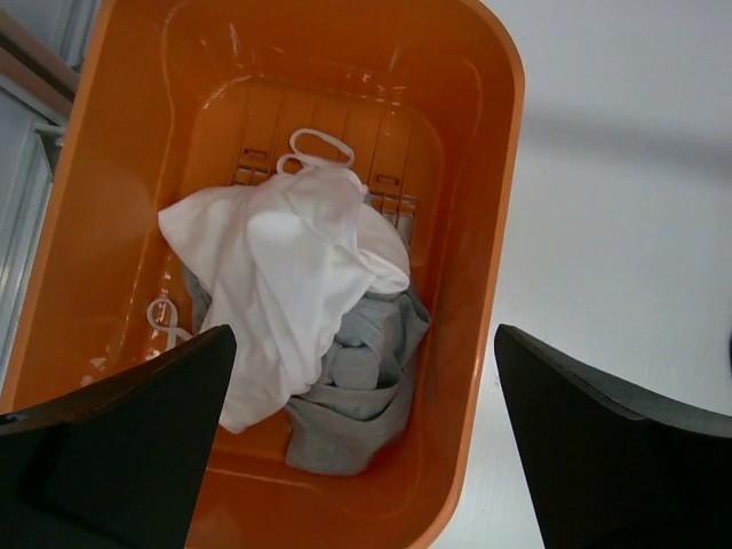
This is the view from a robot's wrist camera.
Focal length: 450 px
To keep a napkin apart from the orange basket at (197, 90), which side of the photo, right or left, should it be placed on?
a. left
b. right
b.
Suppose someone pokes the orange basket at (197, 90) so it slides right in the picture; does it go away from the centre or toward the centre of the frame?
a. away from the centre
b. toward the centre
b.
